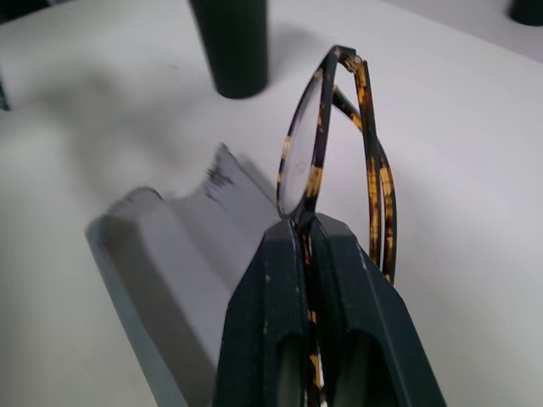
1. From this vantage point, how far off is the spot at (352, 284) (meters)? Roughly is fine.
It's about 0.06 meters away.
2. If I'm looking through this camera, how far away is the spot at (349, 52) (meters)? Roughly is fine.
Estimated at 0.10 meters.
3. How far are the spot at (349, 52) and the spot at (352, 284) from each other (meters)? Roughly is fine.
Approximately 0.07 meters.
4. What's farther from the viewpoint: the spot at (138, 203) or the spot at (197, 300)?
The spot at (138, 203) lies farther out.
